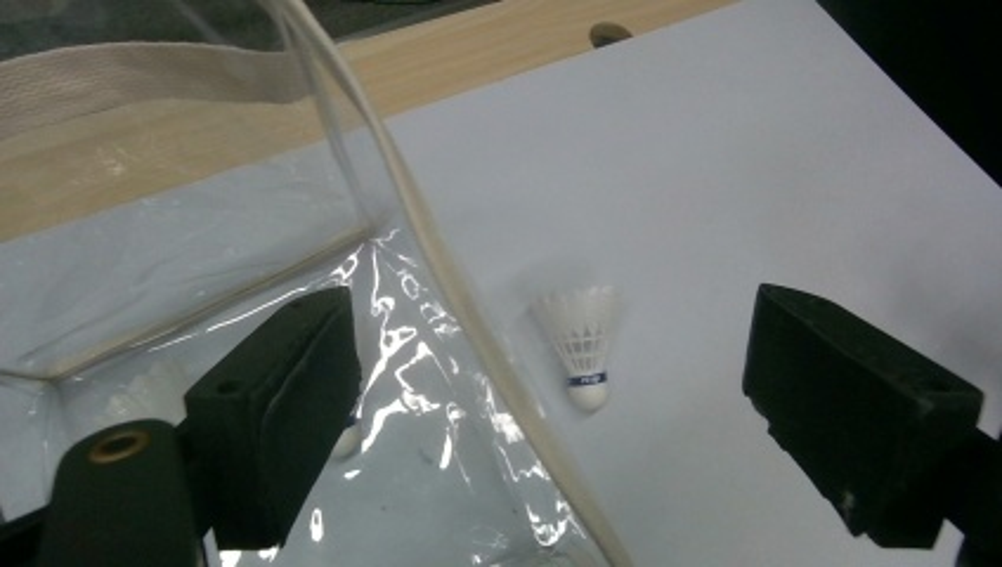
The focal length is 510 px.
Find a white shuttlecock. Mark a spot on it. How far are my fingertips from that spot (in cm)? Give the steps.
Where the fingertips would meet: pixel (545, 317), depth ≈ 11.4 cm
White shuttlecock: pixel (575, 313), depth ≈ 32.1 cm
Forward = object depth − fingertip depth = 32.1 − 11.4 = 20.7 cm
Right of the fingertips ≈ 3.6 cm
Down from the fingertips ≈ 1.1 cm
Total distance = √(forward² + right² + down²) = √(20.7² + 3.6² + 1.1²) = 21.0 cm
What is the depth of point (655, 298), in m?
0.388
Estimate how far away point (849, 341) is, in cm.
7.5
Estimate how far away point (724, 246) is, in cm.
41.8
